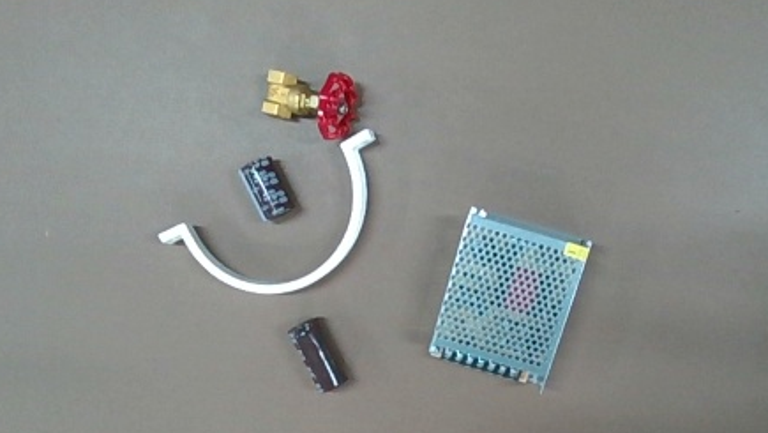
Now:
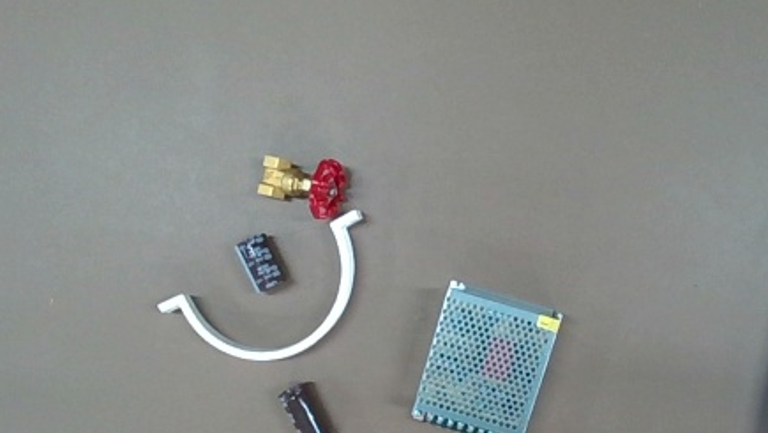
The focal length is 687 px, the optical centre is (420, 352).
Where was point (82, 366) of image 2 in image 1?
[81, 302]
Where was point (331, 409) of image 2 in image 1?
[343, 345]
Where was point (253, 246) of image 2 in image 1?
[258, 170]
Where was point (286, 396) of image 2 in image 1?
[296, 332]
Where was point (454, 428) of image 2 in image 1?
[474, 365]
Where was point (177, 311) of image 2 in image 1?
[179, 242]
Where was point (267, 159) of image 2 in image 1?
[271, 74]
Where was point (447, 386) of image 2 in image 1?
[467, 320]
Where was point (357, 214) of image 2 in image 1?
[369, 134]
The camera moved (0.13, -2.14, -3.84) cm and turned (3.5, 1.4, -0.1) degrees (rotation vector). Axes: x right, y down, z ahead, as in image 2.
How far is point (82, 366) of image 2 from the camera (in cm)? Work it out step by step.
Match in image 1: (81, 302)
Lens distortion: small
With the camera's turn undone = (81, 302) rotated by (-3.5, -1.4, 0.1) degrees = (61, 343)
Shift in y = 343 - 366 = -23 px
Pixels from centre = 343 - 352 = -9 px
Depth = (focal length * move down - pixels from centre * move ahead) / shift = (687 * (-2.14) - (-9) * (-3.84)) / (-23) = (-1470.18 - 34.56) / (-23) = -1504.74 / (-23) = 65.4 cm
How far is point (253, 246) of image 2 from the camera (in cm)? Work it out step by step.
Match in image 1: (258, 170)
Lens distortion: small
With the camera's turn undone = (258, 170) rotated by (-3.5, -1.4, 0.1) degrees = (243, 213)
Shift in y = 213 - 246 = -33 px
Pixels from centre = 213 - 352 = -139 px
Depth = (focal length * move down - pixels from centre * move ahead) / shift = (687 * (-2.14) - (-139) * (-3.84)) / (-33) = (-1470.18 - 533.76) / (-33) = -2003.94 / (-33) = 60.7 cm
